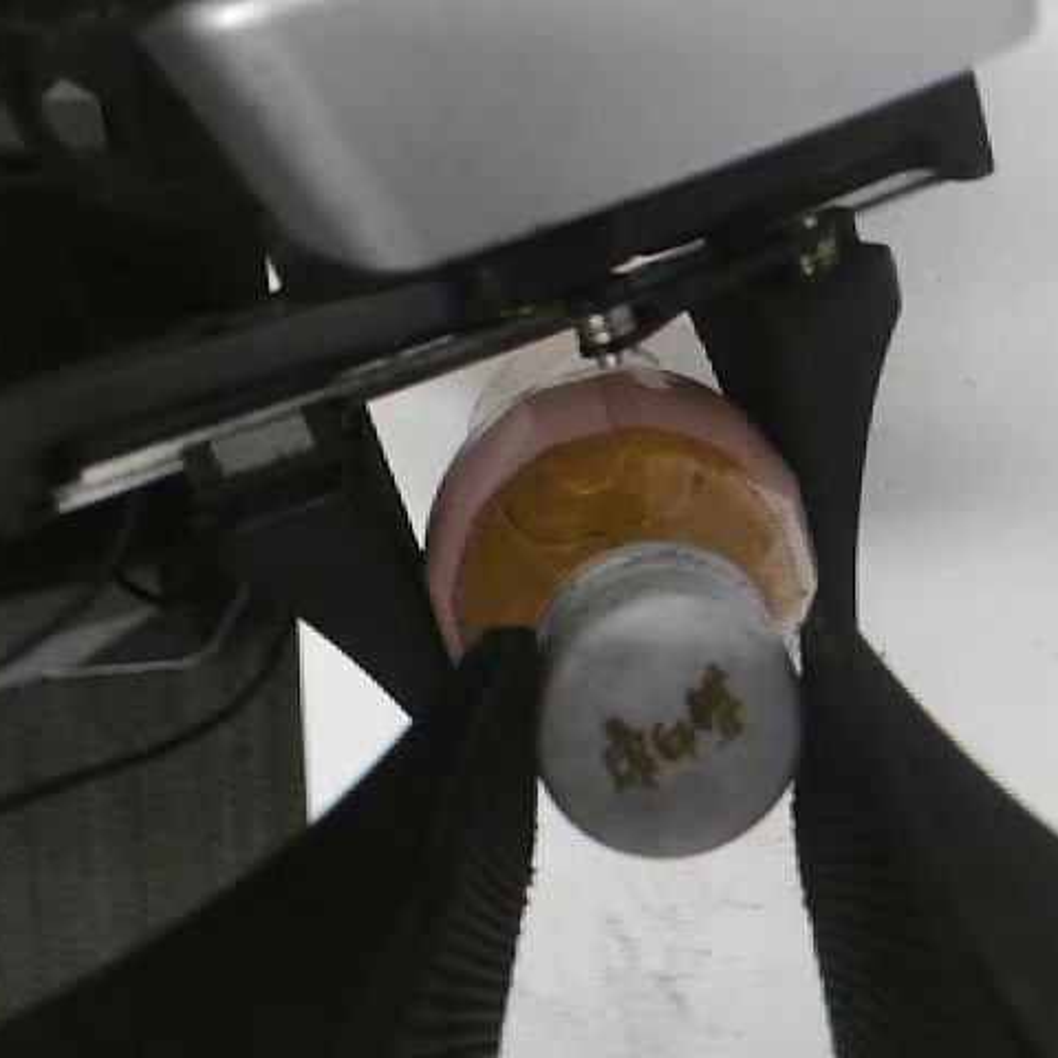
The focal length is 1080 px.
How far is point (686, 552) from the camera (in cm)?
12.0
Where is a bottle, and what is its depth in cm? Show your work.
Position in the image: (616, 512)
Edge pixels: (428, 581), (803, 615)
Size in pixels = sqrt((803 - 428)**2 + (615 - 581)**2) = 377 px
True size ~ 5.4 cm
Depth = focal length * true size / size in pixels = 1080 * 5.4 / 377 = 15.5 cm
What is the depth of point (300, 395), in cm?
15.3
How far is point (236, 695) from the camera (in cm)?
97.6
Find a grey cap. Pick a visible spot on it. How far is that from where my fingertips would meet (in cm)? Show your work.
Where the fingertips would meet: pixel (671, 715), depth ~ 12.1 cm
Grey cap: pixel (668, 704), depth ~ 10.6 cm
Ahead = object depth - fingertip depth = 10.6 - 12.1 = -1.5 cm
Right of the fingertips ~ 0.0 cm
Down from the fingertips ~ -0.4 cm
Total distance = sqrt(ahead**2 + right**2 + down**2) = sqrt((-1.5)**2 + 0.0**2 + (-0.4)**2) = 1.6 cm
